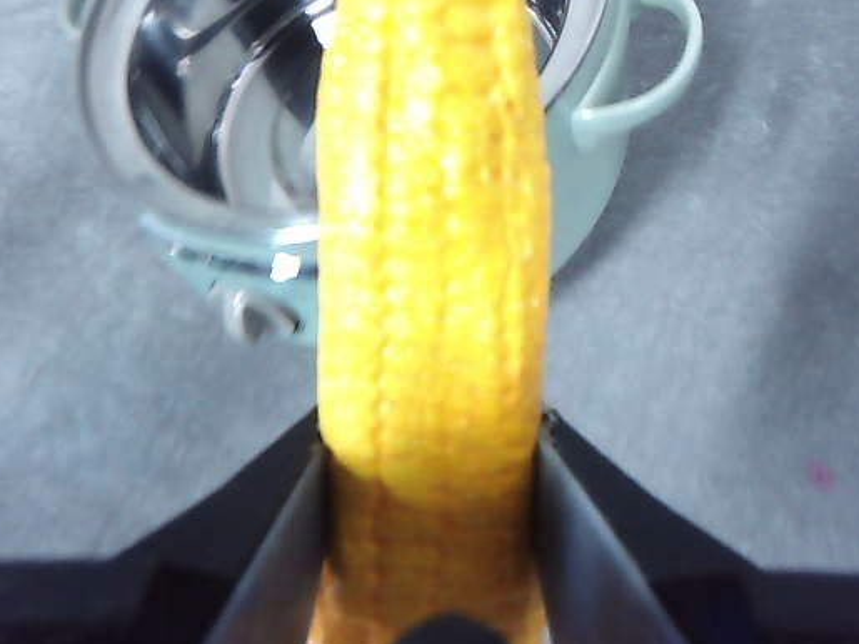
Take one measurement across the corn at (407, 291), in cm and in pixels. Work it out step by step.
True size ≈ 3.3 cm
Opposite edges: (319, 290), (548, 293)
Size in the image = √((548 − 319)² + (293 − 290)²) = 229 px
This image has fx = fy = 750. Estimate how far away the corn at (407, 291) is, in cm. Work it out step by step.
Depth = focal length × true size / size in the image = 750 × 3.3 / 229 = 10.8 cm
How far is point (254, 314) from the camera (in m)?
0.312
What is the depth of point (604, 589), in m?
0.092
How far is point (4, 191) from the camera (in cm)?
50.2
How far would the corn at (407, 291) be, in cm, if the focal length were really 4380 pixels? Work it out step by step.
Depth = focal length × true size / size in the image = 4380 × 3.3 / 229 = 63.1 cm
